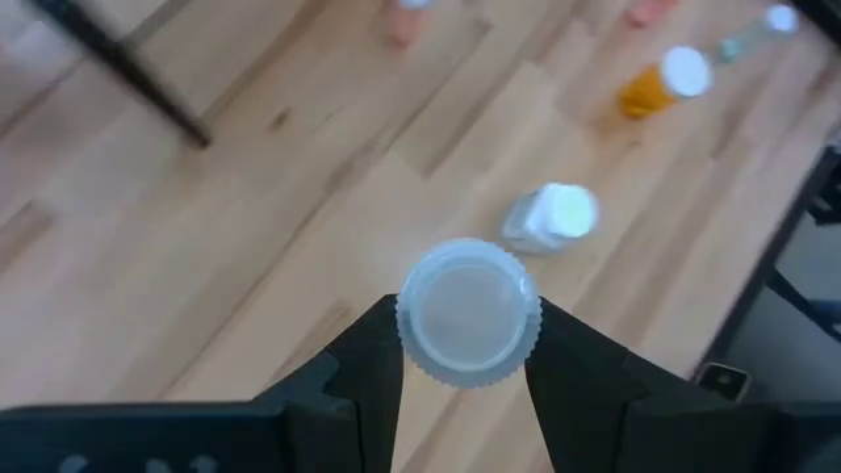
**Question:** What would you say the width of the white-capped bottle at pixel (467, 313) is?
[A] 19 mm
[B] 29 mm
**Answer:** [B]

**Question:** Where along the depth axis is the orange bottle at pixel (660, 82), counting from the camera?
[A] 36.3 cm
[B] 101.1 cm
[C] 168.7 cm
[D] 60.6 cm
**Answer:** [A]

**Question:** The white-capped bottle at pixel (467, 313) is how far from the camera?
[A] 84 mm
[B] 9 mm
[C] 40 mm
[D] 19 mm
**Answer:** [A]

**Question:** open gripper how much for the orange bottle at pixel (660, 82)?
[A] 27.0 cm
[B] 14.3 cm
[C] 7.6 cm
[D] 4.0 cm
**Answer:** [D]

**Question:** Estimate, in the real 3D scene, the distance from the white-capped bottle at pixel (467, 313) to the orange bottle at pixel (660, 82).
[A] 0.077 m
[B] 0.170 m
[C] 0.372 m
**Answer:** [C]

